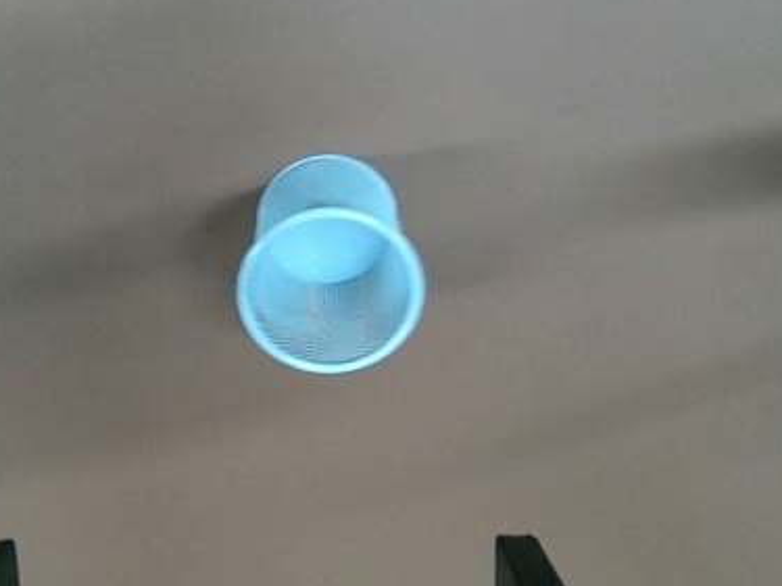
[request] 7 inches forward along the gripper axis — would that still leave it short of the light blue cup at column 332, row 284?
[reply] Yes
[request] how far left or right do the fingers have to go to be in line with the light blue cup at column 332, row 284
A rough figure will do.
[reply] 1 inch to the right
